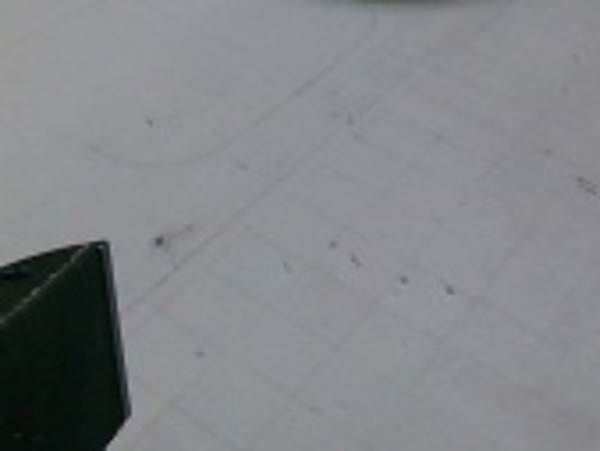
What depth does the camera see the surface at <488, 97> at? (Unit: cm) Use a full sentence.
From the lens, the surface at <488, 97> is about 30.4 cm away.
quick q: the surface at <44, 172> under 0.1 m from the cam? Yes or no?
no
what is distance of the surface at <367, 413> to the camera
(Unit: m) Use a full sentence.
The surface at <367, 413> lies at roughly 0.202 m from the camera.
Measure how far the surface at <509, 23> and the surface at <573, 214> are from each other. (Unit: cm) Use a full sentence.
distance from the surface at <509, 23> to the surface at <573, 214> is roughly 12.6 cm
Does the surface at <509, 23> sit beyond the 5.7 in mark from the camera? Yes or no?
yes
